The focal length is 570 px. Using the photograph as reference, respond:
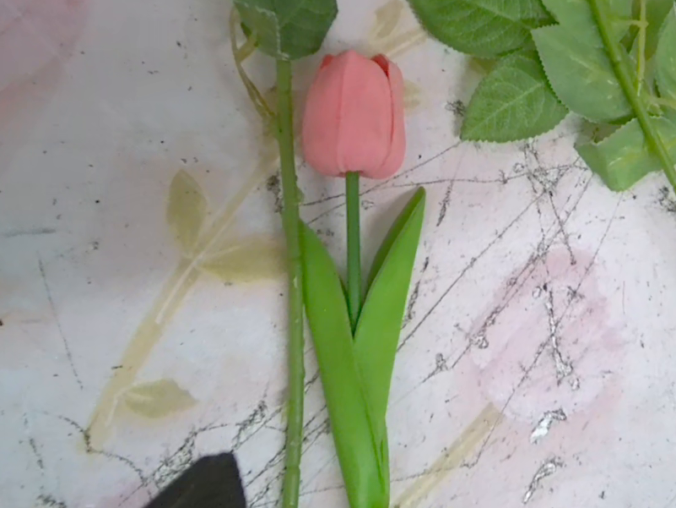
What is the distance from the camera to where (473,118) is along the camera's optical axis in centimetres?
22.5

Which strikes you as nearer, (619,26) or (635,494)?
(619,26)

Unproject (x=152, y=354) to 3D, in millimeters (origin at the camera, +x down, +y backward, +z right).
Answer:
(29, -225, -57)

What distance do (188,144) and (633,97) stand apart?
0.17 meters

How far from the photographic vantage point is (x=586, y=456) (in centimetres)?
23.7

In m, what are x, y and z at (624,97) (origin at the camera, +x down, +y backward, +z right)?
(-0.062, -0.217, 0.121)

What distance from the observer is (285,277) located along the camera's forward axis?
0.23 meters

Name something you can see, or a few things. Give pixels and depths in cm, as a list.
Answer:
- pink tulip [354, 113]: 19.7 cm

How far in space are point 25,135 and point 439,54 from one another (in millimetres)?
145

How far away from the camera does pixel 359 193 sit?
0.23 m

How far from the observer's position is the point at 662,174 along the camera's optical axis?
0.24m

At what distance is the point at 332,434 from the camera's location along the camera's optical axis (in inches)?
9.07

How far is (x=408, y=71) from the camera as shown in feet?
0.76

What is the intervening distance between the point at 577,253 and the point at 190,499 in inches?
7.46

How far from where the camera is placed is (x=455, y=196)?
233mm

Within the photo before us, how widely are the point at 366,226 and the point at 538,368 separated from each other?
0.09 metres
